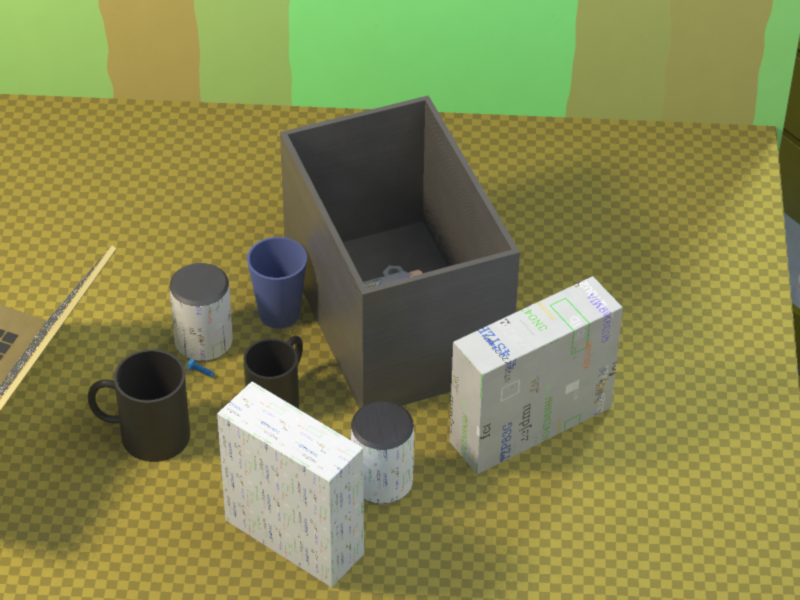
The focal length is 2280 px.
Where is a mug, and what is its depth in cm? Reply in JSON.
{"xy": [275, 367], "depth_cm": 283.4}
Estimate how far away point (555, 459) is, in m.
2.781
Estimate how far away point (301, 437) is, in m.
2.547
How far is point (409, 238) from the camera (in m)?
3.037
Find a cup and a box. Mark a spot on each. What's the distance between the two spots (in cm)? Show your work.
Cup: at (278, 280), depth: about 284.6 cm
Box: at (292, 483), depth: about 255.8 cm
Gap across the image: about 23.2 cm
Depth gap = 284.6 - 255.8 = 28.8 cm
Total distance = sqrt(gap across the image^2 + depth gap^2) = sqrt(23.2^2 + 28.8^2) = 37.0 cm
